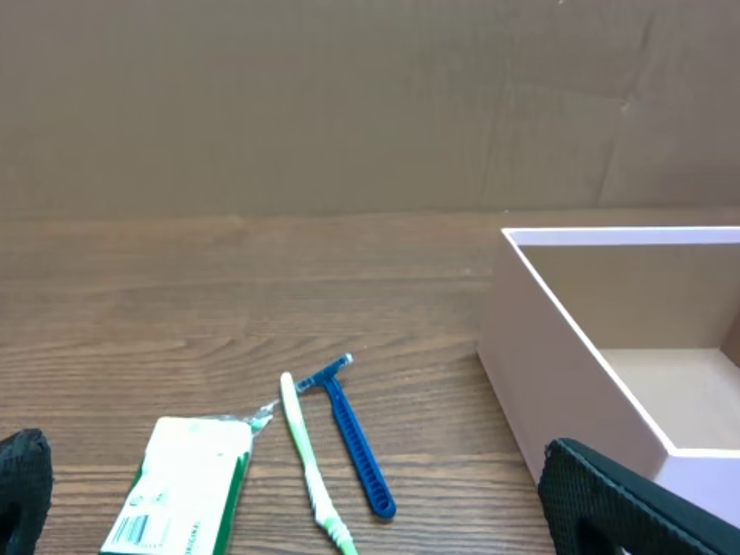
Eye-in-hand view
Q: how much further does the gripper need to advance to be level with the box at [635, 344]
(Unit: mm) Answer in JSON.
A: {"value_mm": 247}
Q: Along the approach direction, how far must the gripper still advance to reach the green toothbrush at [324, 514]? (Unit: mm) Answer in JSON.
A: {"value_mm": 107}
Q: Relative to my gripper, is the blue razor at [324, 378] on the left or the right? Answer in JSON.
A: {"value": "right"}
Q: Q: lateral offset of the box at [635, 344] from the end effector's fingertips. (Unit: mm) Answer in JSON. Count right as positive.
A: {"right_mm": 255}
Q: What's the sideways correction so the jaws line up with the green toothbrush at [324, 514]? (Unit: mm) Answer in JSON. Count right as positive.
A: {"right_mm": 13}
